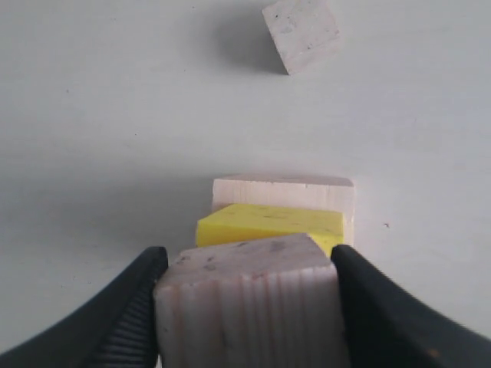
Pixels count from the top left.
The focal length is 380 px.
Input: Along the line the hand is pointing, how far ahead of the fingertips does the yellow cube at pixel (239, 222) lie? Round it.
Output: 0.04 m
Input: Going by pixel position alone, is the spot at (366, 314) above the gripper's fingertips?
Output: no
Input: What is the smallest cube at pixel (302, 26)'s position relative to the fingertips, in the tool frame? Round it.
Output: 0.04 m right / 0.07 m up / 0.16 m forward
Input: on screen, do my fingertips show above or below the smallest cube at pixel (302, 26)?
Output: below
